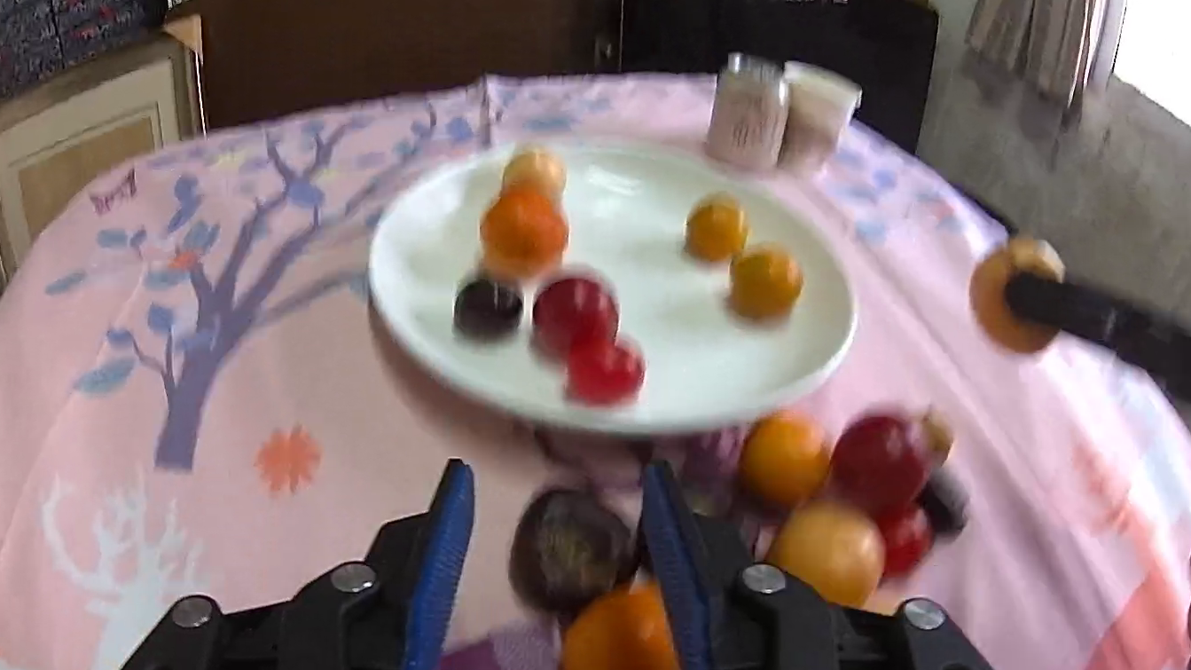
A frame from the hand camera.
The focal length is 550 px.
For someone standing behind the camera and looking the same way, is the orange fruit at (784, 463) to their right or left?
Right

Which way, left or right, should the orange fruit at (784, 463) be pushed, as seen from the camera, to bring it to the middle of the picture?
Left

